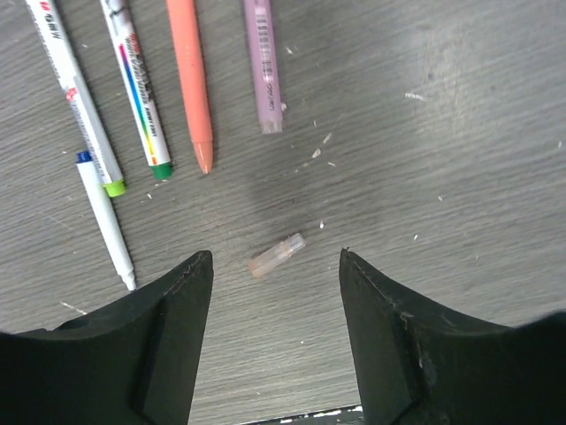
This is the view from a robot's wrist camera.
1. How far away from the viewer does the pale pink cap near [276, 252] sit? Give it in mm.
That's 186 mm.
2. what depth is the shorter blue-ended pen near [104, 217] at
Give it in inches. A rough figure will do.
The camera is 7 in from the shorter blue-ended pen near [104, 217].
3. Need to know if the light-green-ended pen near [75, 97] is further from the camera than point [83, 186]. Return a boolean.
False
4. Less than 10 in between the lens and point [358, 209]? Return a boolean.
True
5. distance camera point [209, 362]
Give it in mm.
Roughly 226 mm.
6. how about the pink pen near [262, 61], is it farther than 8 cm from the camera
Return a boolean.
True
